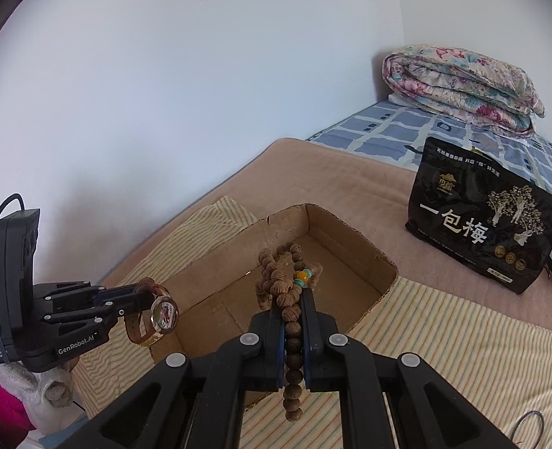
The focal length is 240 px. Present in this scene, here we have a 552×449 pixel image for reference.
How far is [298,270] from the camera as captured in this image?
0.130 metres

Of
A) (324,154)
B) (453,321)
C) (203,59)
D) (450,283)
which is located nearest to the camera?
(453,321)

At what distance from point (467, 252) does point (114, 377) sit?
0.531 m

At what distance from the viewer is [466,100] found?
2.016 feet

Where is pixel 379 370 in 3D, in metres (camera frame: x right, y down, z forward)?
(0.033, 0.047, 0.060)

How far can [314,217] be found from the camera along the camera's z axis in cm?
32.1

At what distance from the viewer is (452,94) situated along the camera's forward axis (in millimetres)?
645

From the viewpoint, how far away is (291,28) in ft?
1.540

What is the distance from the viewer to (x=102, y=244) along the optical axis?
1.232 feet

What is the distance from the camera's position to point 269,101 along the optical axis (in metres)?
0.541

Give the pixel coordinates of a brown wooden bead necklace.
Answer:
(282, 283)

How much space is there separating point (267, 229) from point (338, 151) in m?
0.330

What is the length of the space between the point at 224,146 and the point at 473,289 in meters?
0.544

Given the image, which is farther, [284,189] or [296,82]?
[296,82]

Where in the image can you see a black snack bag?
(481,217)

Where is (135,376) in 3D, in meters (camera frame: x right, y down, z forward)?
(-0.194, 0.201, 0.228)

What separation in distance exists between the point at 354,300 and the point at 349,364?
0.714ft

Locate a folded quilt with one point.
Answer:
(459, 87)

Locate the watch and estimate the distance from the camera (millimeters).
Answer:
(163,312), 164 millimeters

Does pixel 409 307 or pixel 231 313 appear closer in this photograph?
pixel 409 307

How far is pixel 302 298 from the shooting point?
104 millimetres
